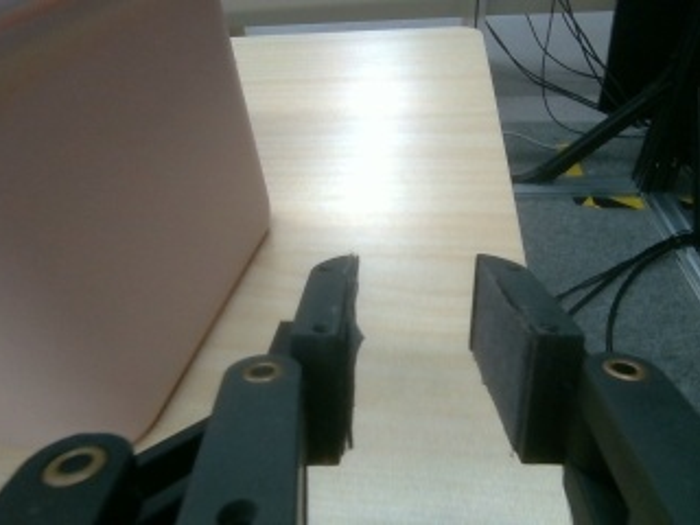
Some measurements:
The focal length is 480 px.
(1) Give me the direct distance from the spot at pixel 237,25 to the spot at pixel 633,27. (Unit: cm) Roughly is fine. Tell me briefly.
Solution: approx 118 cm
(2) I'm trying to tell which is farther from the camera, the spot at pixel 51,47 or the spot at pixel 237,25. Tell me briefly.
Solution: The spot at pixel 237,25 is farther.
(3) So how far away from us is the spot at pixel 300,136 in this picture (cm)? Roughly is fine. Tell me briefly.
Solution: 32 cm from the camera.
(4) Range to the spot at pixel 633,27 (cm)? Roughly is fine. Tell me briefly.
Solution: Its depth is about 109 cm.
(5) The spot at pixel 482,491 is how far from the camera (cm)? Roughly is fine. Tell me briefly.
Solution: Estimated at 14 cm.
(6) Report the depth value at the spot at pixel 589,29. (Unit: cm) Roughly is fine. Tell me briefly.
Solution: It's about 141 cm away.
